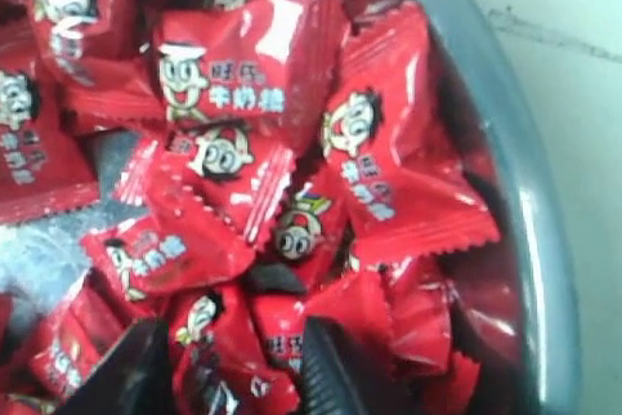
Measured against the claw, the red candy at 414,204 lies right.
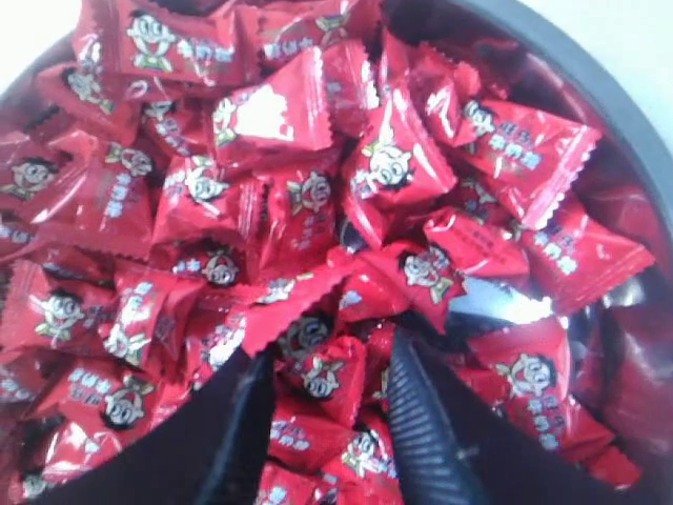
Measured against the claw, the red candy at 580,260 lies right.
